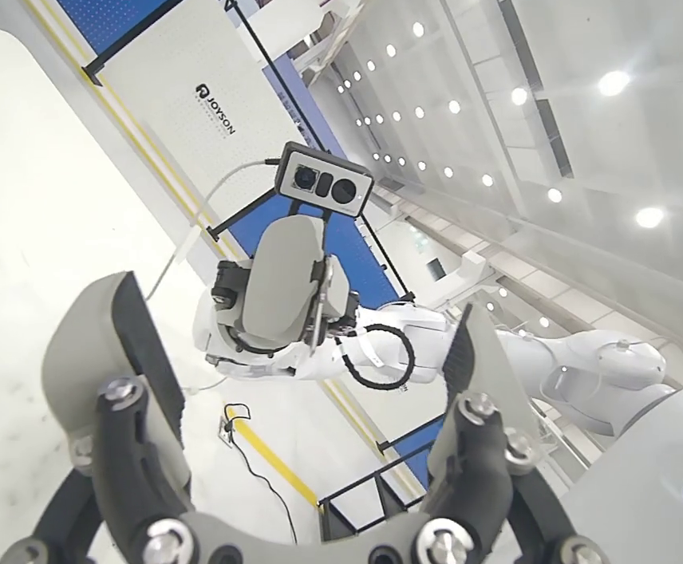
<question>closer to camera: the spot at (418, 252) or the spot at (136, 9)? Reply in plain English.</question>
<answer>The nearer to the camera, of the spot at (418, 252) and the spot at (136, 9), is the spot at (136, 9).</answer>
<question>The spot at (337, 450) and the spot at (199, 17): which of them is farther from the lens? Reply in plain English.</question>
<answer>From the camera's viewpoint, the farther of the spot at (337, 450) and the spot at (199, 17) is the spot at (337, 450).</answer>
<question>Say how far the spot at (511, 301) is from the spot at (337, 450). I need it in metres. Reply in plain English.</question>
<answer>The straight-line distance between the spot at (511, 301) and the spot at (337, 450) is 4.13 m.</answer>
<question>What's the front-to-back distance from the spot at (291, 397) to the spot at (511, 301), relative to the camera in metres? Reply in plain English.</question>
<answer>Along the optical axis, the spot at (511, 301) is offset behind the spot at (291, 397) by 3.27 m.</answer>
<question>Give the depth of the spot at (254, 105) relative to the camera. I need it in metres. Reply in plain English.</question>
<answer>The photo places the spot at (254, 105) at a depth of 2.87 m.</answer>
